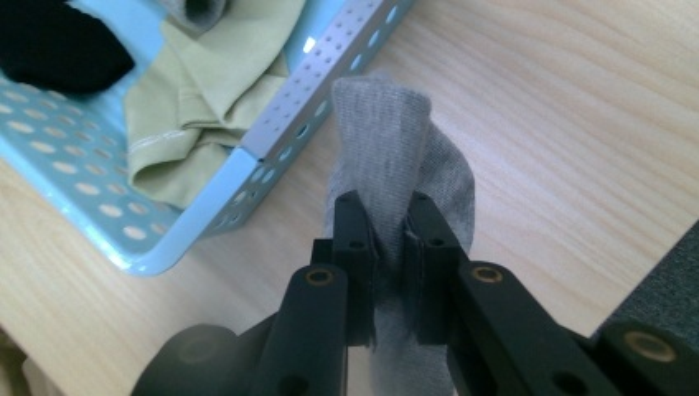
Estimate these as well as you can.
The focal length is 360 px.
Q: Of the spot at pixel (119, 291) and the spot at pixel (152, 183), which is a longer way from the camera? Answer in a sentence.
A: The farther one is the spot at pixel (119, 291).
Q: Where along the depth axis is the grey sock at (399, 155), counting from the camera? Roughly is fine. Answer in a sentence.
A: The grey sock at (399, 155) sits about 90 mm away.
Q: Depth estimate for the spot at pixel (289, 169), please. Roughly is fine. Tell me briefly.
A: Around 213 mm.
